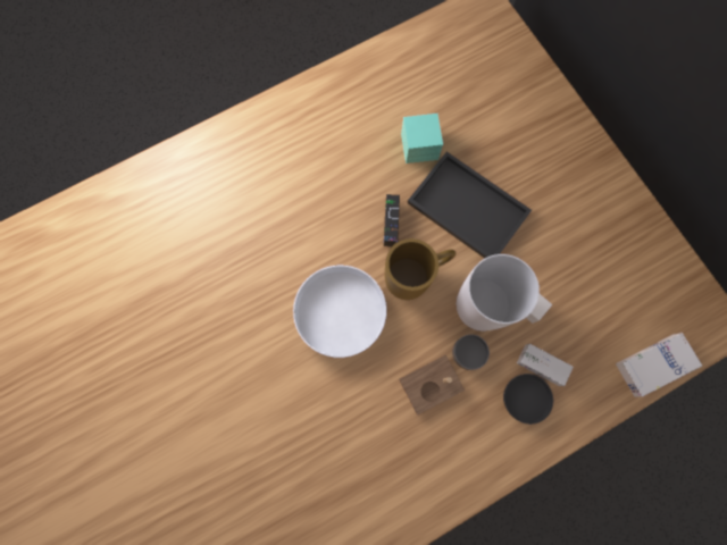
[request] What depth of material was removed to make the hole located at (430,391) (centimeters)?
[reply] 0.8 cm
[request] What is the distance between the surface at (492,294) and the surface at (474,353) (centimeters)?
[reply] 9.7 cm
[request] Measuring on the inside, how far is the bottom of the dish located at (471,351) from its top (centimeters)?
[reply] 1.5 cm
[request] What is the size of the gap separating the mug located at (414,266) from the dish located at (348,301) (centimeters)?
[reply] 1.2 cm
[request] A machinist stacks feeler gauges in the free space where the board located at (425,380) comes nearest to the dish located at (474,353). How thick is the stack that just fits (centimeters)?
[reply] 0.9 cm
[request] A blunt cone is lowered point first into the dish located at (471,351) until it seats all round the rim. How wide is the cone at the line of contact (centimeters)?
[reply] 5.0 cm
